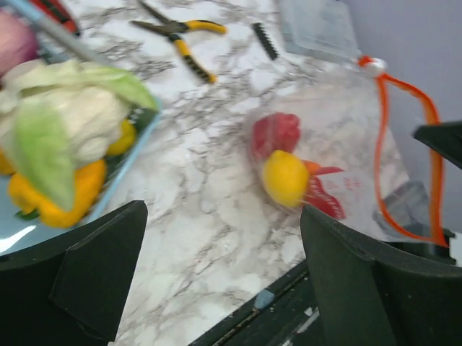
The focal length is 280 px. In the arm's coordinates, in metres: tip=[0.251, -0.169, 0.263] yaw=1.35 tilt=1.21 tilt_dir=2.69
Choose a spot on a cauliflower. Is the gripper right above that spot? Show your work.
Cauliflower: pixel (68, 116)
Where the gripper would land: (124, 236)
Offset right in the image ~ -0.078 m
Offset up in the image ~ 0.079 m
Image right, in the arm's axes = (cos(yaw), sin(yaw)) = (cos(1.35), sin(1.35)) = (0.219, 0.976)
Image up, in the arm's axes = (-sin(yaw), cos(yaw)) = (-0.976, 0.219)
Move = offset right * image right + offset up * image up = -0.078 * (0.219, 0.976) + 0.079 * (-0.976, 0.219) = (-0.094, -0.059) m
New position = tip + move = (0.251, -0.169) + (-0.094, -0.059) = (0.157, -0.228) m
Distance to move = sqrt((-0.094)**2 + (-0.059)**2) = 0.111 m
Lined up (within 0.02 m)? 0.111 >= 0.02, so no
